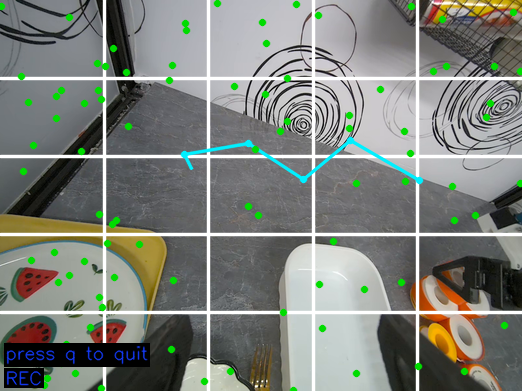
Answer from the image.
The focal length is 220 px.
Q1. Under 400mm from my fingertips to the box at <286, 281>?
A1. yes

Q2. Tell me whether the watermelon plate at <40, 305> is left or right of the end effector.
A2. left

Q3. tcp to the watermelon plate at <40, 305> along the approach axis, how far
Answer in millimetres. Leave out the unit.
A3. 104

